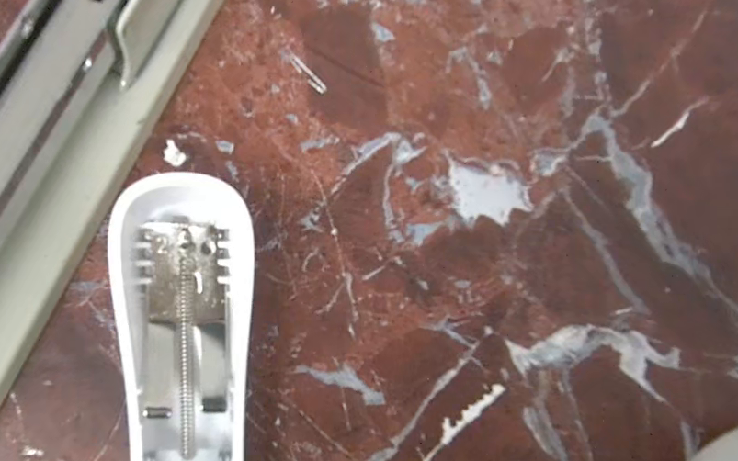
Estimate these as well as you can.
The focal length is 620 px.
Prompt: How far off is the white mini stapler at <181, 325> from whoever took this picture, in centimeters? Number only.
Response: 11.9

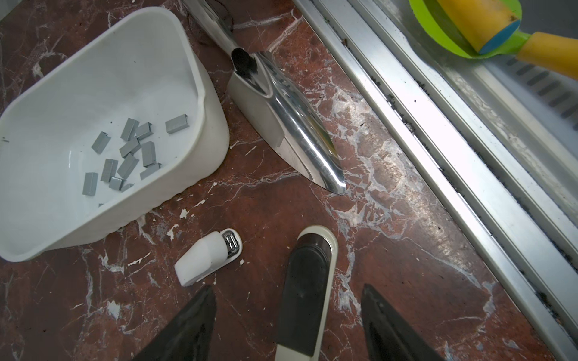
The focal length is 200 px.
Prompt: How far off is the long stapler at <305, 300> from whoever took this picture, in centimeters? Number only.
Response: 12.6

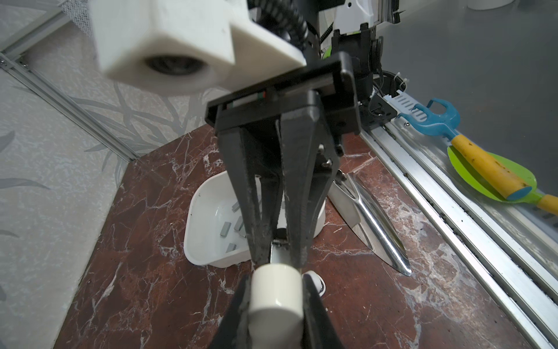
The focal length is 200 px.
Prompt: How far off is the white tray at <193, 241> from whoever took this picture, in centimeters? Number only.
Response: 33.9

